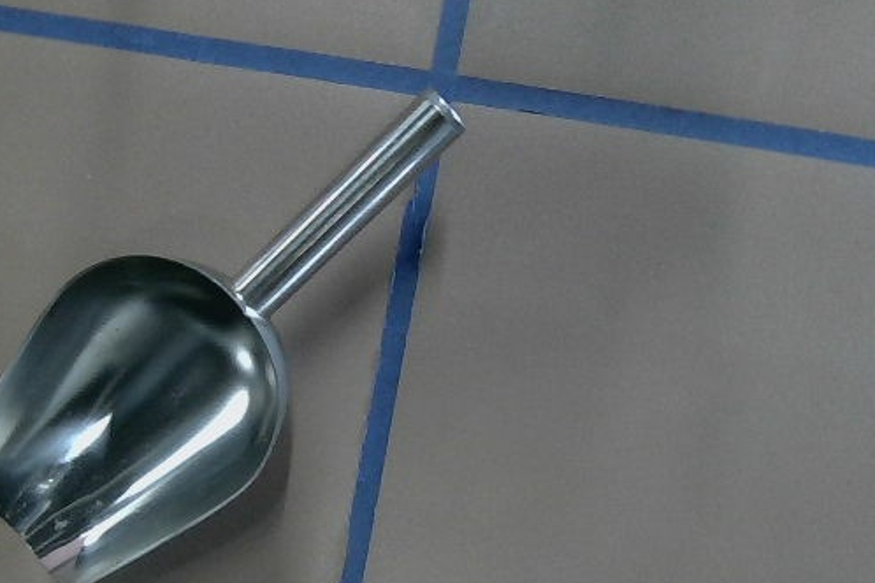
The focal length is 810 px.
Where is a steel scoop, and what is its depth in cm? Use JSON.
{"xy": [134, 415], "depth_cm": 28.8}
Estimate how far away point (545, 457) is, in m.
0.31
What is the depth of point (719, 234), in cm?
29.6
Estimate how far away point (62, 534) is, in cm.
30.1
